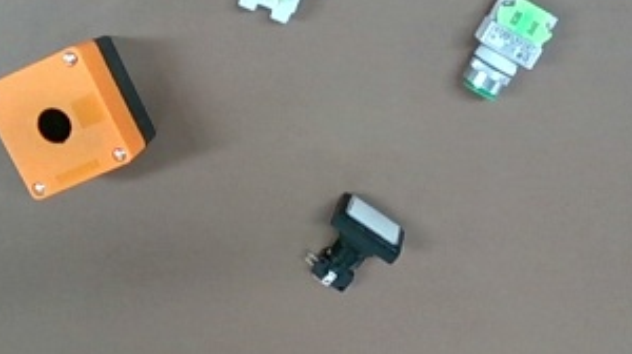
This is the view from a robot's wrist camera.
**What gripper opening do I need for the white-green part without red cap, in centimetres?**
I'd put it at 4.0 cm.

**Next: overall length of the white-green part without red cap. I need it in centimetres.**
My estimate is 6.4 cm.

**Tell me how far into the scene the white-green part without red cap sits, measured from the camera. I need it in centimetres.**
That's 50.1 cm.

